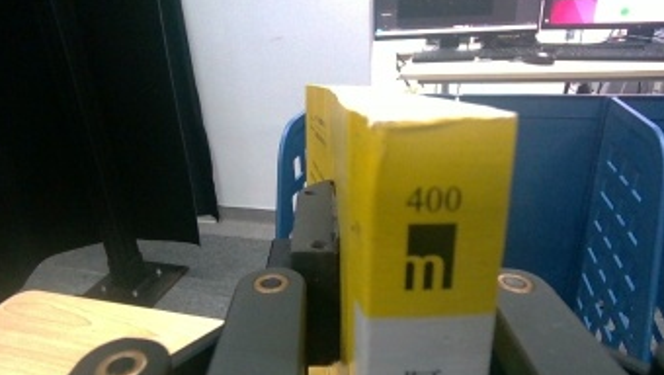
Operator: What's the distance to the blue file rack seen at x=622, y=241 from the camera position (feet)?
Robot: 0.7
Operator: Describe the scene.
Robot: A dark gripper holds a thick yellow book upright, with its spine facing the camera. Behind it are blue plastic holders, a light wooden surface and a black curtain or cloth. Monitors and a keyboard sit on a desk in the background.
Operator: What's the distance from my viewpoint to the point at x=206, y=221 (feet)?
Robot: 6.8
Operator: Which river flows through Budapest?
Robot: The Danube.
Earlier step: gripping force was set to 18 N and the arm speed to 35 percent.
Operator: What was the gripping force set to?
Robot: The gripping force was set to 18 N.
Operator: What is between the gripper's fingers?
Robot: A yellow book.
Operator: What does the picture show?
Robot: A gripper holding a yellow book in a room with blue plastic holders and computer monitors.
